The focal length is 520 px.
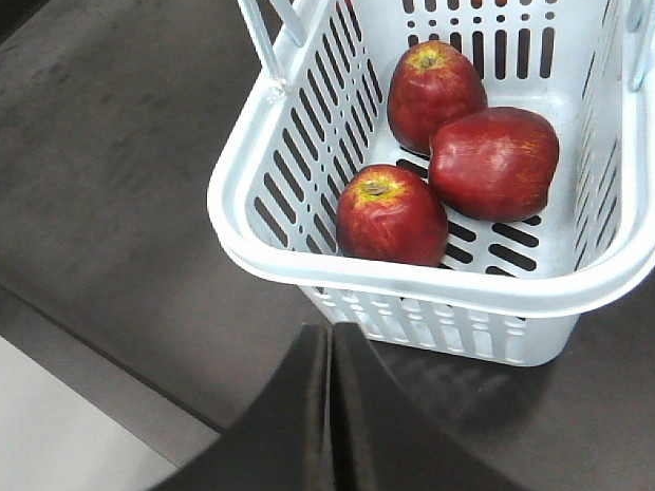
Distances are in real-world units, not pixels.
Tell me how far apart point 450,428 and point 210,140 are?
0.350 m

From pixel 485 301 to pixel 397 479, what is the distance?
0.487ft

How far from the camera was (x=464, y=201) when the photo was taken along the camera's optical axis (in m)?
0.315

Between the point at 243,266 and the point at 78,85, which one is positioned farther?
the point at 78,85

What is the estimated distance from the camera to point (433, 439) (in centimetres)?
7.4

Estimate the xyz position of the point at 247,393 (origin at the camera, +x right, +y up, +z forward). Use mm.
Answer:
(-54, -101, 360)

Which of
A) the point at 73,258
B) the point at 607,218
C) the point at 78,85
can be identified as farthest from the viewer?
the point at 78,85

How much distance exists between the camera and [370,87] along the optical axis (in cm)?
40.1

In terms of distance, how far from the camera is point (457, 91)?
33.8 centimetres

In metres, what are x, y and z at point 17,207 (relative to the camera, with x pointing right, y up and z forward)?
(-0.315, 0.039, 0.535)

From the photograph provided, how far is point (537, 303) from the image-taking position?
0.192 metres

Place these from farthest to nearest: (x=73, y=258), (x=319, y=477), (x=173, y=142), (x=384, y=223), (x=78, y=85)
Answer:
(x=78, y=85) → (x=173, y=142) → (x=73, y=258) → (x=384, y=223) → (x=319, y=477)

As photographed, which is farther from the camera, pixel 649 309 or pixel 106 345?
pixel 106 345

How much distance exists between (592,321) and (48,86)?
0.654 m

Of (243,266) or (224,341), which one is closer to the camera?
(243,266)

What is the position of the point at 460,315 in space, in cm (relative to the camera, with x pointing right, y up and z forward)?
(6.3, -3.3, 25.2)

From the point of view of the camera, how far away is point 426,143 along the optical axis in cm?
36.6

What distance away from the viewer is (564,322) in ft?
0.784

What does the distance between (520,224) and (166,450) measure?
0.848ft

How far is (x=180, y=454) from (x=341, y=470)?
22.3 centimetres

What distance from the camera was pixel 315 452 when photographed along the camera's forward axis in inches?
2.77

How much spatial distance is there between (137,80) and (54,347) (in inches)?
14.59

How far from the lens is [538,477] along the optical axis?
11.42 inches
